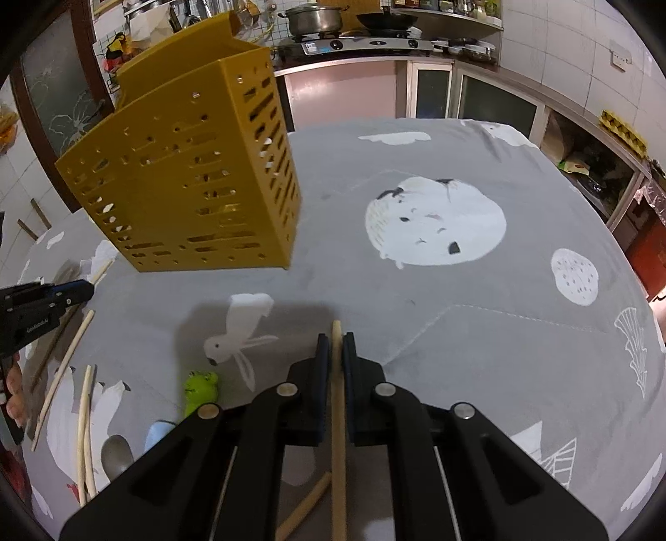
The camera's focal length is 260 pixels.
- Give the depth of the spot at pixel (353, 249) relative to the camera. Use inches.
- Around 7 inches.
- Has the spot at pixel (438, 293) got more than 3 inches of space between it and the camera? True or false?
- True.
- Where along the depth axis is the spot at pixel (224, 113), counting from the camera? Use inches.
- Around 3 inches.
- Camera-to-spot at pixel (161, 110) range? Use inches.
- Around 3 inches.
